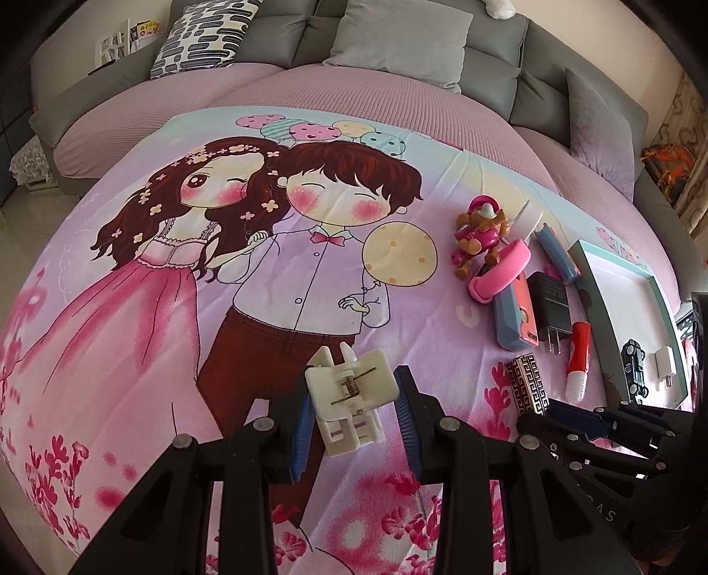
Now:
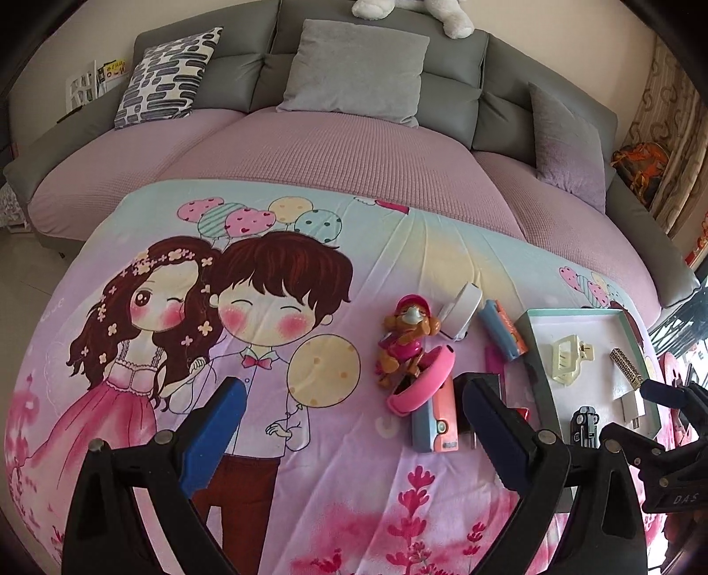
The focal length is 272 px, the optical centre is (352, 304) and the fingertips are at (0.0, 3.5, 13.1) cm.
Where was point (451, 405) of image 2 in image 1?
[529, 301]
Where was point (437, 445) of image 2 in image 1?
[523, 331]
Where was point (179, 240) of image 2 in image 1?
[240, 139]
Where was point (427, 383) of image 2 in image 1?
[509, 267]
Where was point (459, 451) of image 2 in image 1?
[537, 350]
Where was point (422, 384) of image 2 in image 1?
[504, 268]
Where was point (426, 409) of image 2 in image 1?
[509, 295]
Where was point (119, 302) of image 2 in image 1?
[168, 186]
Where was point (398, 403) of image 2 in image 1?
[481, 287]
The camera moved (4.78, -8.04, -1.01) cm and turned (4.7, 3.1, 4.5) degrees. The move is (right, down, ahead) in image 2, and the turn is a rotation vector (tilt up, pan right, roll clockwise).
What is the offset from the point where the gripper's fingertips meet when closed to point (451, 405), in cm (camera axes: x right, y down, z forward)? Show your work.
Match in image 1: (529, 301)
Lens distortion: too large to triangulate
Estimated depth ≈ 19.9 cm
Right of the camera ≈ 8.0 cm
Down from the camera ≈ 8.2 cm
From the fingertips = (right, down, depth) - fingertips = (8.0, 8.2, 19.9) - (0.0, 3.5, 13.1) = (8.0, 4.7, 6.8) cm
Between the fingers? no
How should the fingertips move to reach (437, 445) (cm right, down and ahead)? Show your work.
Match in image 1: (523, 331)
Lens distortion: too large to triangulate
Estimated depth ≈ 17.4 cm
Right of the camera ≈ 6.2 cm
Down from the camera ≈ 10.4 cm
From the fingertips = (right, down, depth) - fingertips = (6.2, 10.4, 17.4) - (0.0, 3.5, 13.1) = (6.2, 6.9, 4.3) cm
Between the fingers? no
